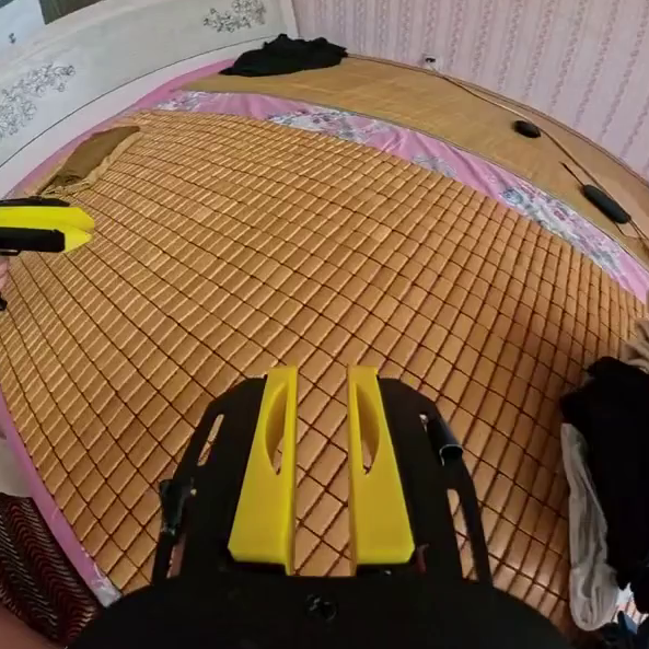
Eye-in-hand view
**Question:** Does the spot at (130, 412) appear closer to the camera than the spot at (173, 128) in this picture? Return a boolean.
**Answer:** true

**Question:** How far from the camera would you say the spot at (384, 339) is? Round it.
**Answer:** The depth is 0.35 m.

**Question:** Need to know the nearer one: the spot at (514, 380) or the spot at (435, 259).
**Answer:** It's the spot at (514, 380).

